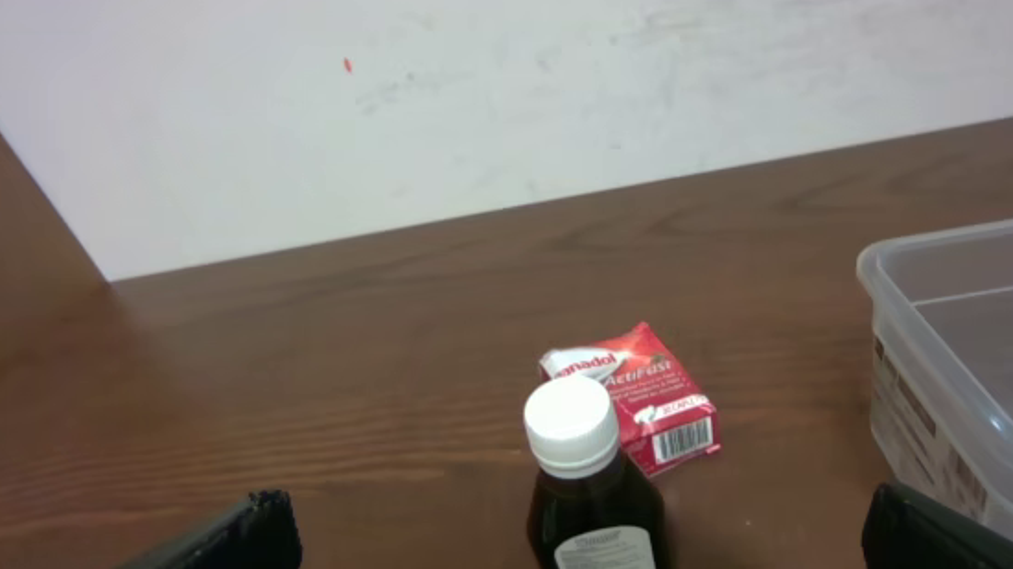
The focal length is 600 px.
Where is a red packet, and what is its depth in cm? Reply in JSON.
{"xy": [665, 411], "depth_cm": 29.4}
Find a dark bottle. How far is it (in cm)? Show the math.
Pixel: (595, 512)
Endpoints: (531, 509), (658, 492)
Span in the image = √((658 − 531)² + (509 − 492)²) = 128 px
Actual span ≈ 4.8 cm
Depth = focal length × actual span ÷ span in the image = 600 × 4.8 ÷ 128 = 22.5 cm
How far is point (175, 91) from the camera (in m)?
0.557
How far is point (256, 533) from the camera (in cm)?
8.5
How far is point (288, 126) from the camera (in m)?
0.575
